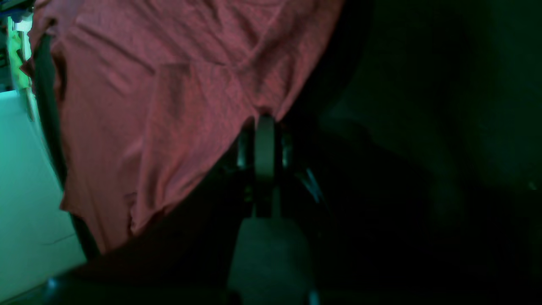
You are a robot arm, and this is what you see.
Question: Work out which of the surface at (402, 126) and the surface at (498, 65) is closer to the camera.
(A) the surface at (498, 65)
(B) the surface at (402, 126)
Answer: (A) the surface at (498, 65)

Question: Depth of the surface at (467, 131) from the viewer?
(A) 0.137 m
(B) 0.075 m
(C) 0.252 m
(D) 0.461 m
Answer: (B) 0.075 m

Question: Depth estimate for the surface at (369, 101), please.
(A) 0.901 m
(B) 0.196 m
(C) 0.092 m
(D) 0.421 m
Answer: (C) 0.092 m

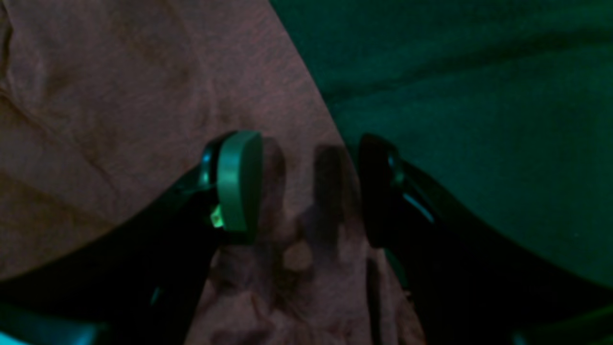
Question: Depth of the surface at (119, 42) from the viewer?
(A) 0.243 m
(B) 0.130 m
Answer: (B) 0.130 m

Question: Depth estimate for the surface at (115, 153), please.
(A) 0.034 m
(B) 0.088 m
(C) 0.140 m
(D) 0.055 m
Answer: (C) 0.140 m

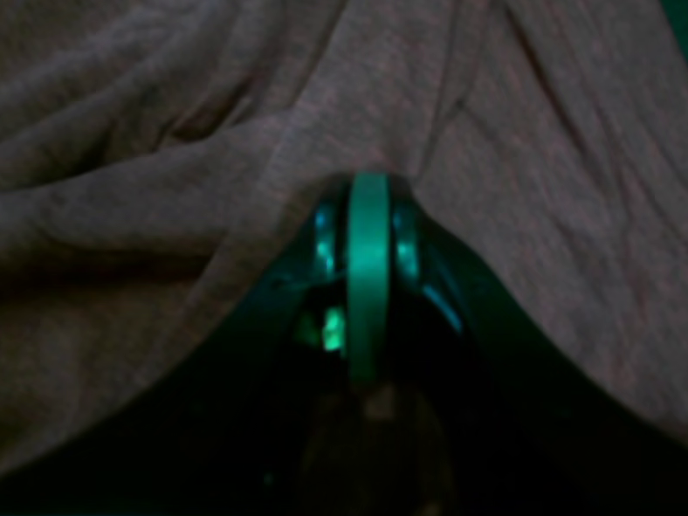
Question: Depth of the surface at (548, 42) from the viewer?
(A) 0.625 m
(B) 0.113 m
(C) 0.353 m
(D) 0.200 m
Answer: (B) 0.113 m

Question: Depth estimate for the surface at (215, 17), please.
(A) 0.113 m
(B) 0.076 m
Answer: (A) 0.113 m

